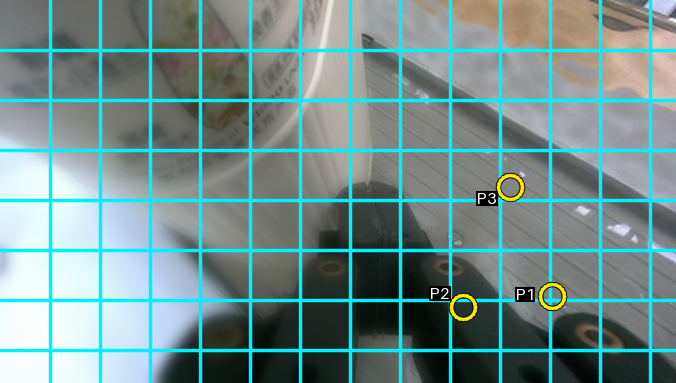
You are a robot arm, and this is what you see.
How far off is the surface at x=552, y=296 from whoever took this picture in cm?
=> 14.9 cm.
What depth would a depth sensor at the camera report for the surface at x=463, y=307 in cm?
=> 6.0 cm.
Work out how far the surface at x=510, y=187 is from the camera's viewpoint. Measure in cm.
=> 17.1 cm.
